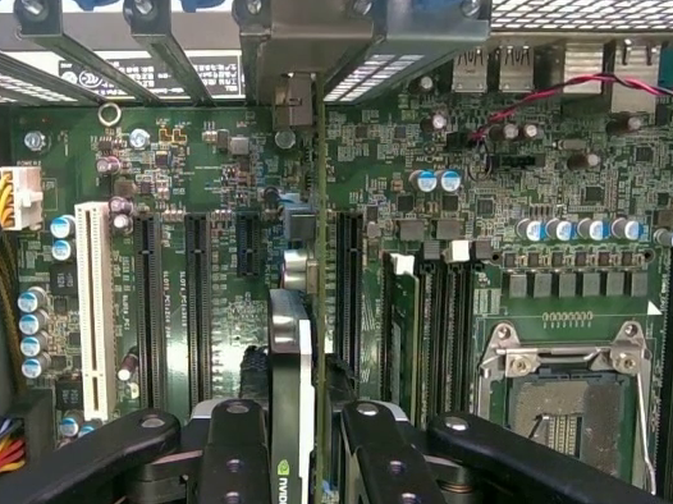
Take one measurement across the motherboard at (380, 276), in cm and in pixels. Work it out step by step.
Real size: about 27.3 cm
Edges: (19, 254), (668, 294)
Size in the image = sqrt((668 - 19)^2 + (294 - 254)^2) = 650 px
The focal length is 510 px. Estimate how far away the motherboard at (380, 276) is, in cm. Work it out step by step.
Depth = focal length * real size / size in the image = 510 * 27.3 / 650 = 21.4 cm
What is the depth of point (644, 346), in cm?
21.5
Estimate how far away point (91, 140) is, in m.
0.201
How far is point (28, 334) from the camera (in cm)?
20.1
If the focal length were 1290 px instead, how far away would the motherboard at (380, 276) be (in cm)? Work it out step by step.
Depth = focal length * real size / size in the image = 1290 * 27.3 / 650 = 54.2 cm
